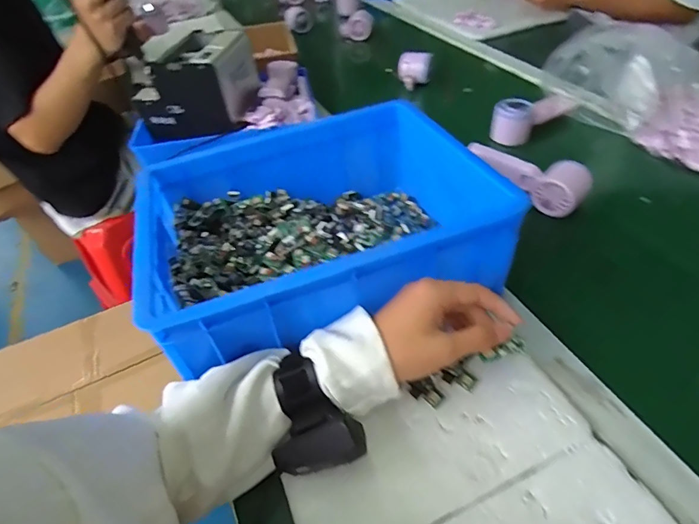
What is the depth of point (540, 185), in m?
0.547
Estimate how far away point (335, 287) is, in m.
0.397
